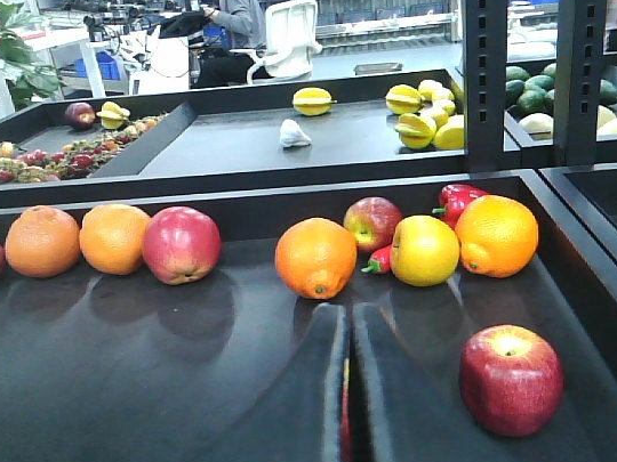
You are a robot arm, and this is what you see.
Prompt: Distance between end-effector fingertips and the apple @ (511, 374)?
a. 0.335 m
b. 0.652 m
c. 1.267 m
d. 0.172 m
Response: a

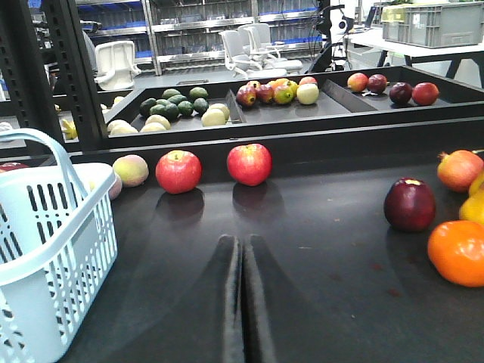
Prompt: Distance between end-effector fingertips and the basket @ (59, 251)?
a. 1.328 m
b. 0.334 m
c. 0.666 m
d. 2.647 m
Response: b

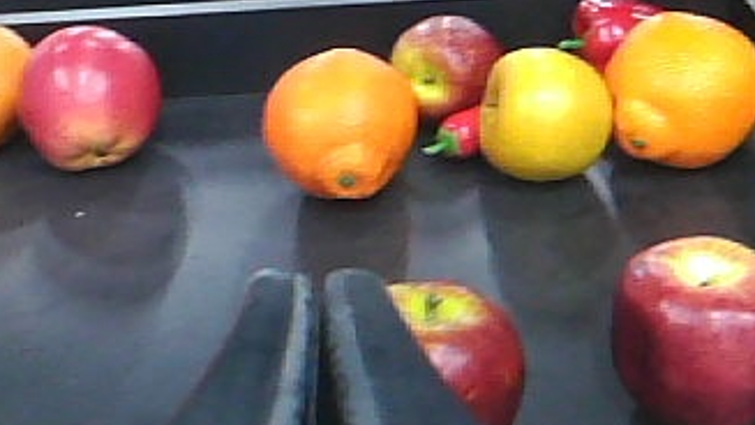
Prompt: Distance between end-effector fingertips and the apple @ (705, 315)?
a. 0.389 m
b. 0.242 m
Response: a

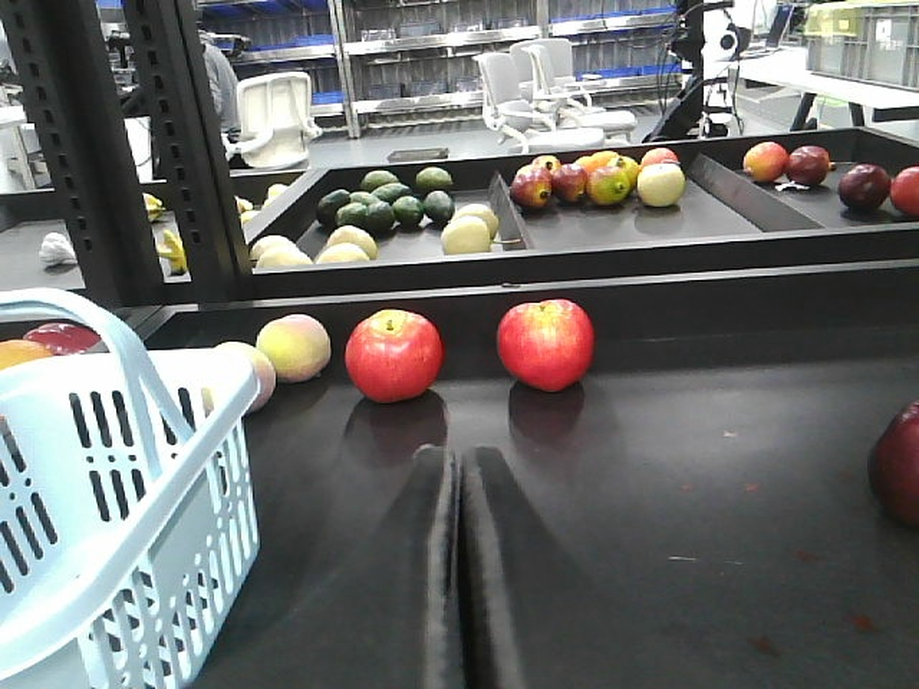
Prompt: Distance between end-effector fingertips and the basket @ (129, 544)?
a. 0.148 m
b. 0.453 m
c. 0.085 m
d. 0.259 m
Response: d

